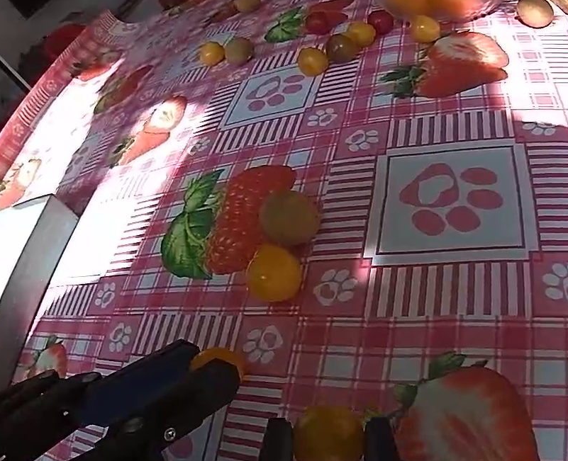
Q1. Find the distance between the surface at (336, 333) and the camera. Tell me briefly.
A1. Measured from the camera, the surface at (336, 333) is 17.2 centimetres away.

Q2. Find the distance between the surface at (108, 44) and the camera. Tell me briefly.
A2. Measured from the camera, the surface at (108, 44) is 65.1 centimetres away.

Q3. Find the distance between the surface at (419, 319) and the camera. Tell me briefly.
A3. Measured from the camera, the surface at (419, 319) is 15.9 centimetres away.

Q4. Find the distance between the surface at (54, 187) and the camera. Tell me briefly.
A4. Measured from the camera, the surface at (54, 187) is 41.7 centimetres away.

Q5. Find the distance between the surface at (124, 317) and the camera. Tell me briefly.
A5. Measured from the camera, the surface at (124, 317) is 23.9 centimetres away.

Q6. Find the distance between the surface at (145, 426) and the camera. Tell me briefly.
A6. Measured from the camera, the surface at (145, 426) is 12.5 centimetres away.

